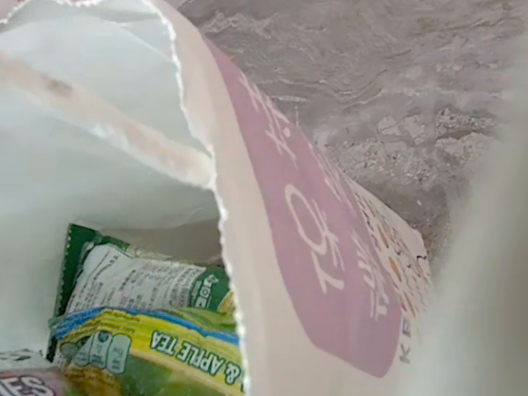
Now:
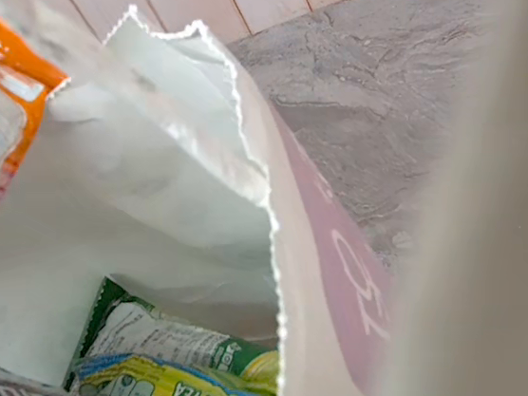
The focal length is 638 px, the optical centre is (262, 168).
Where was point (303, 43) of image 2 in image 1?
out of view
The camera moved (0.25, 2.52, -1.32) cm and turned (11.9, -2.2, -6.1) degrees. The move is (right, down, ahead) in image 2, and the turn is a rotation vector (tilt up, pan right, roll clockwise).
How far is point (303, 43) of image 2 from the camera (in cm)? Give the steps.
Match in image 1: out of view, so can't triangulate
Depth by eye ~ 60.0 cm
